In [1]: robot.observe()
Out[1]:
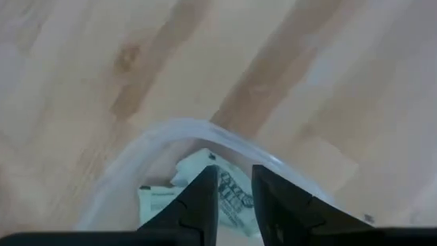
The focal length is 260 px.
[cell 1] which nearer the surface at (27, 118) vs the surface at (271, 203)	surface at (271, 203)
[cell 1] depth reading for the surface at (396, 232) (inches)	1.4
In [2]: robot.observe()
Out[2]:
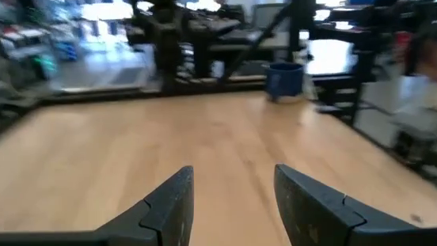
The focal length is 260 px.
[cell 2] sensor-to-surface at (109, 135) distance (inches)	20.1
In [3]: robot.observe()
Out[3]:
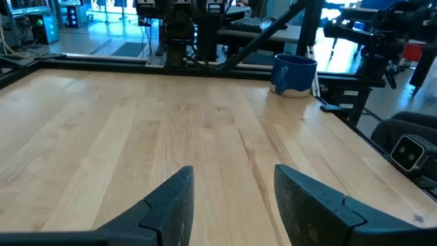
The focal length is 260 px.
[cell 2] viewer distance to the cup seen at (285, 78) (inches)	24.5
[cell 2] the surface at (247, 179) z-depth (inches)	14.4
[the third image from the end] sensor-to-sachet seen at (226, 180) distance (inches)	5.6
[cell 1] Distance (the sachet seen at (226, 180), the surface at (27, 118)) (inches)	4.4
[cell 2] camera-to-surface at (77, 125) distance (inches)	22.2
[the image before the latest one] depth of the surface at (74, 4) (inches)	150.9
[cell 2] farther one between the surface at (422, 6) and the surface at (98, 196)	surface at (422, 6)
